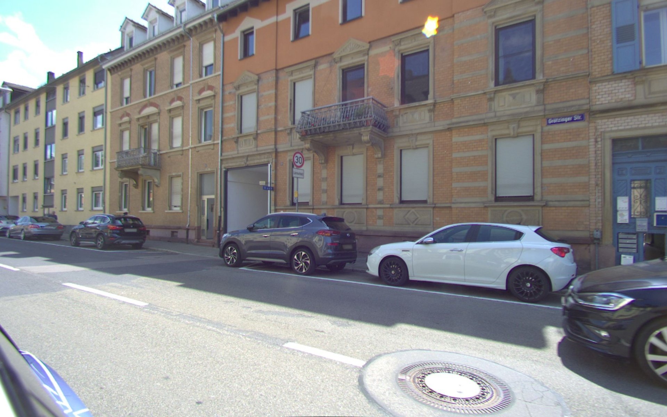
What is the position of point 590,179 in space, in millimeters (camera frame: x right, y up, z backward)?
(6647, 695, -8786)

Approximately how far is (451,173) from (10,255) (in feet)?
49.8

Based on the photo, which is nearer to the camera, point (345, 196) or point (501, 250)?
point (501, 250)

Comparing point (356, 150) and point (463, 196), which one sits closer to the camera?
point (463, 196)

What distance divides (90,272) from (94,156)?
20105 millimetres

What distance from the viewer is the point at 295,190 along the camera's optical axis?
14482mm

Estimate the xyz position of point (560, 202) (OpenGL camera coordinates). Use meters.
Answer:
(6.12, 0.12, -9.12)

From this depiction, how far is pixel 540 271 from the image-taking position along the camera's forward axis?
6.27m

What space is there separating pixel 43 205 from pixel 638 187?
1491 inches

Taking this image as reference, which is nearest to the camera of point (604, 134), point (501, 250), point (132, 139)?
point (501, 250)

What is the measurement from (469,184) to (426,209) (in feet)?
4.98

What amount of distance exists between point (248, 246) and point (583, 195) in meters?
9.01

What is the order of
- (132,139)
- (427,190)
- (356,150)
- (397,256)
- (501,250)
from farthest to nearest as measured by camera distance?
(132,139) > (356,150) > (427,190) > (397,256) > (501,250)

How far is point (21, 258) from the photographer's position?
11.2m

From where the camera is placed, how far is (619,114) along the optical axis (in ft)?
28.0

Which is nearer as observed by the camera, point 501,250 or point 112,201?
point 501,250

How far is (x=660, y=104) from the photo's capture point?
805 centimetres

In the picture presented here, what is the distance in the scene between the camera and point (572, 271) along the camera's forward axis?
6072mm

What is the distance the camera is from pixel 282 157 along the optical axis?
14.7 m

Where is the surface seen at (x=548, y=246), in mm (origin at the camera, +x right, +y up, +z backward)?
(3916, -679, -6157)

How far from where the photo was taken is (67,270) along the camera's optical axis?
8.67m

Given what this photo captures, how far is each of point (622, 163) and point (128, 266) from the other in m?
13.2

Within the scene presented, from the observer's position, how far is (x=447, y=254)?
23.2 feet
